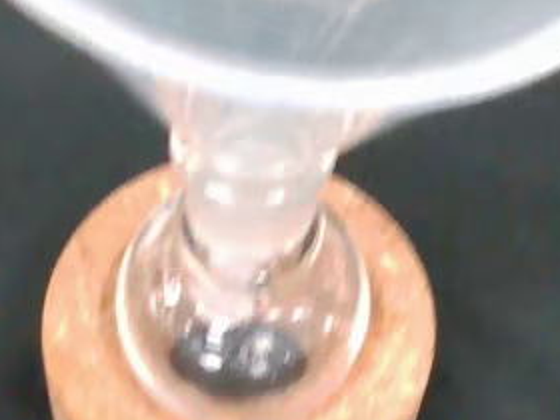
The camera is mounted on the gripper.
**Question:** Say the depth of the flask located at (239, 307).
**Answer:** 22.6 centimetres

